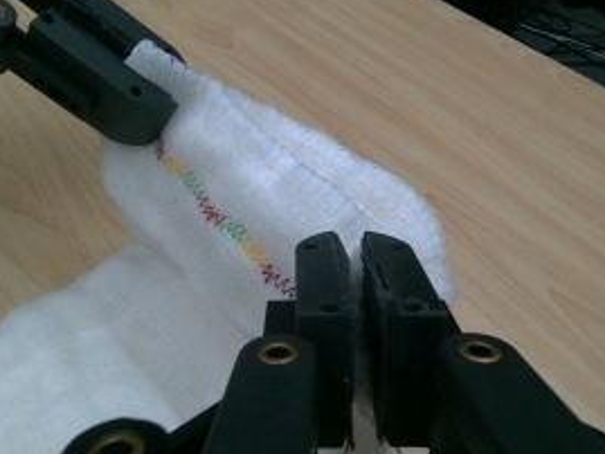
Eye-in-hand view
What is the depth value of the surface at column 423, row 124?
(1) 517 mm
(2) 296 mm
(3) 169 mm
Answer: (2) 296 mm
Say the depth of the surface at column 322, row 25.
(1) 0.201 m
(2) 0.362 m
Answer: (2) 0.362 m
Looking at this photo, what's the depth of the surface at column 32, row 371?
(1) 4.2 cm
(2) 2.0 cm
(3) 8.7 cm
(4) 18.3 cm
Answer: (4) 18.3 cm
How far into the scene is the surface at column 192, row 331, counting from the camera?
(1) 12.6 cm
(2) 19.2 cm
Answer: (2) 19.2 cm
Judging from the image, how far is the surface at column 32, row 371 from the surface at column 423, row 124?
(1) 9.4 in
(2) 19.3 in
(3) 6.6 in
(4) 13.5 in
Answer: (1) 9.4 in
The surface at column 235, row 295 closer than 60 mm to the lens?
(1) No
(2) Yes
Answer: (1) No
